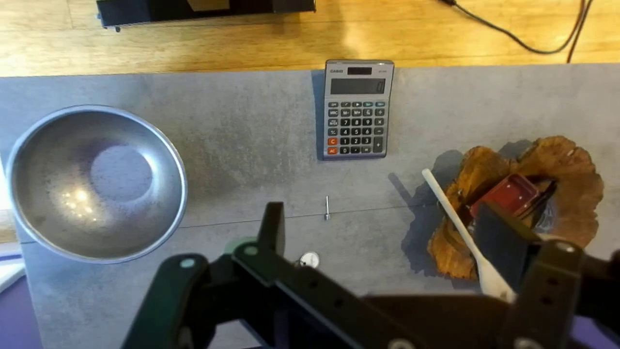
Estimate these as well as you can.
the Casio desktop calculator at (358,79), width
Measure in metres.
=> Best guess: 0.098 m.
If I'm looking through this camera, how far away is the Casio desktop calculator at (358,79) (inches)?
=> I'd say 20.2 in.
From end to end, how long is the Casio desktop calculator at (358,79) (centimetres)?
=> Roughly 14.4 cm.
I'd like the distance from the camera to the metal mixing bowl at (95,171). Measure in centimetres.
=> Approximately 48.4 cm.
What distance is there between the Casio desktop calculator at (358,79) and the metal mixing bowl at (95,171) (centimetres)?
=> The distance is about 38.7 cm.
